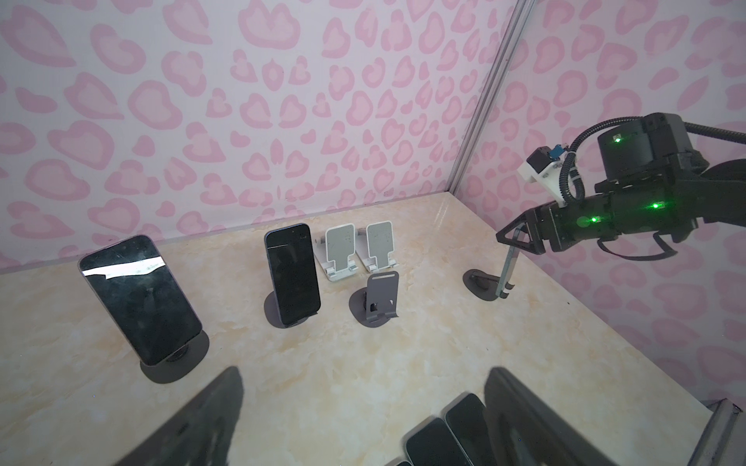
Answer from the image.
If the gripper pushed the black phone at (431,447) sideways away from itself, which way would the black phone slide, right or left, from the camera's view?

right

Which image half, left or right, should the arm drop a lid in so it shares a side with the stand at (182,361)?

left

